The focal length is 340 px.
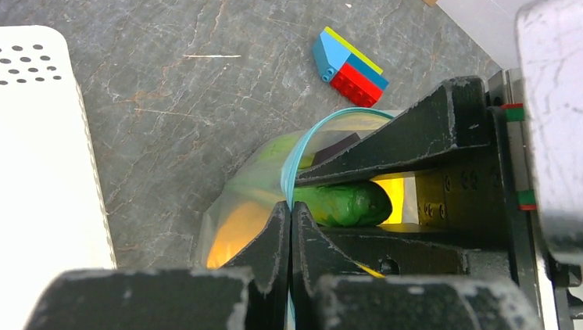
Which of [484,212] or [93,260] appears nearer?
[484,212]

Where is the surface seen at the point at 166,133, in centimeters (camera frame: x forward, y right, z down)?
(37.4, -13.8, -3.5)

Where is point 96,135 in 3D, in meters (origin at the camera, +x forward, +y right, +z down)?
(0.352, -0.202, -0.030)

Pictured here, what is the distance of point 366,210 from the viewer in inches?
6.17

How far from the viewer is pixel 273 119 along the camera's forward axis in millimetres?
418

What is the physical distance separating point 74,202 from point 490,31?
2.168ft

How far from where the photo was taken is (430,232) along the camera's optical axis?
0.417 ft

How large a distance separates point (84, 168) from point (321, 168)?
0.935ft

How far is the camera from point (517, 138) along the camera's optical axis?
0.091 m

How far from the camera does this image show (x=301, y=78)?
44.6cm

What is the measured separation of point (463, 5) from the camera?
0.574m

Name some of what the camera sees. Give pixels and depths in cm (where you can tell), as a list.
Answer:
- green cucumber [347, 203]: 15.8 cm
- zipper [302, 138]

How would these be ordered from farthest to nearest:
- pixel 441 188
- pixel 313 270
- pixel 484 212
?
1. pixel 441 188
2. pixel 484 212
3. pixel 313 270

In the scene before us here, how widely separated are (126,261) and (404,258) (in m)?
0.296

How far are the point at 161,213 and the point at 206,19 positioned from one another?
0.818ft

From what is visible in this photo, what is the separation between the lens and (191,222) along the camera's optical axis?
1.167 ft

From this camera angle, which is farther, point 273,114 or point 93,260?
point 273,114

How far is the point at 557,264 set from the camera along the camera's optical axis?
0.289ft
